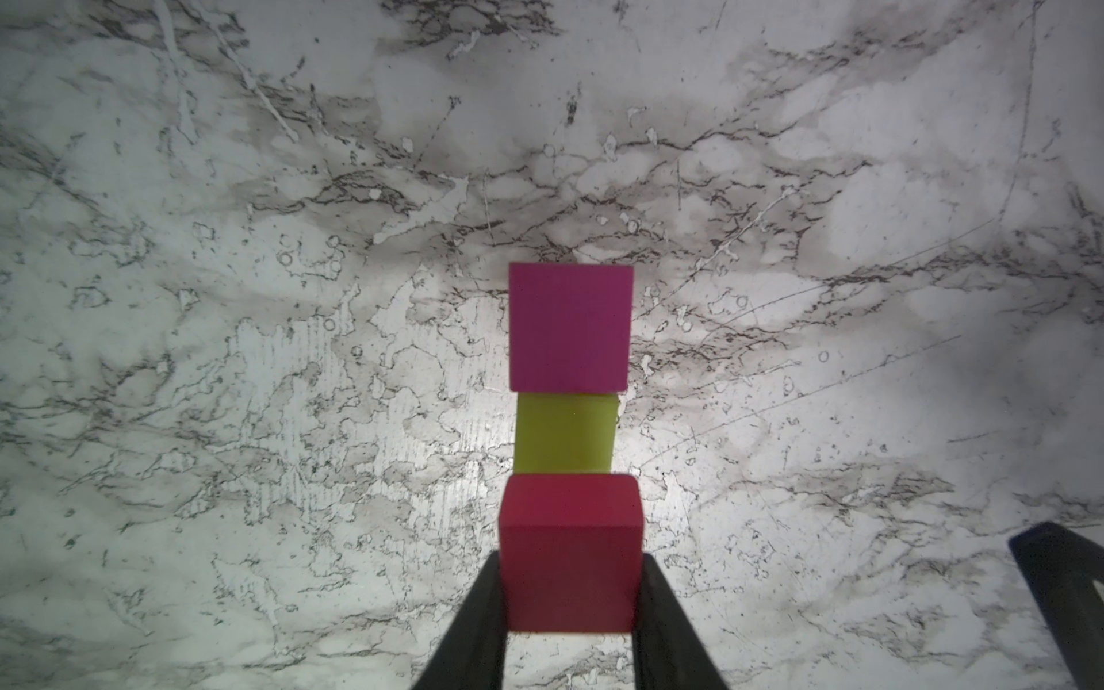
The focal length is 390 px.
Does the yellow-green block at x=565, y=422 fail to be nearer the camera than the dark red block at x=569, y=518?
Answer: yes
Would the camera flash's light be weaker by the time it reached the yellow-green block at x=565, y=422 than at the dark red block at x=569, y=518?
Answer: yes
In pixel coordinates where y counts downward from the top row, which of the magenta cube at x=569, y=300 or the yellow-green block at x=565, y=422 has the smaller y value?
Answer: the magenta cube
